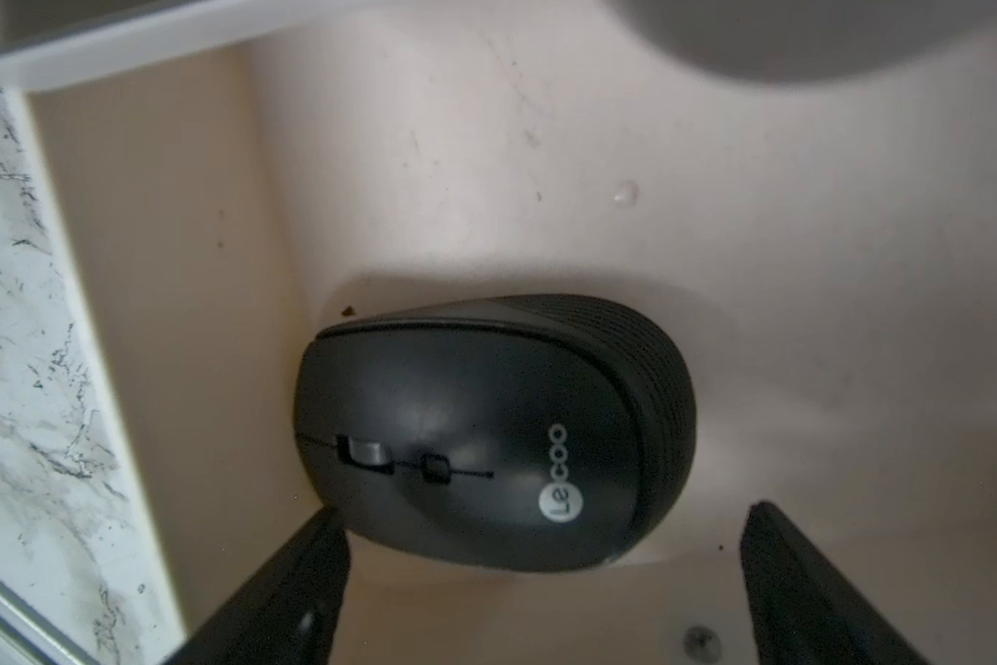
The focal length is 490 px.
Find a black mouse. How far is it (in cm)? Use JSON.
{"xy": [497, 422], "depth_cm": 10.9}
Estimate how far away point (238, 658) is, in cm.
6.3
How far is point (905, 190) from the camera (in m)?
0.117
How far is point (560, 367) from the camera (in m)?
0.106
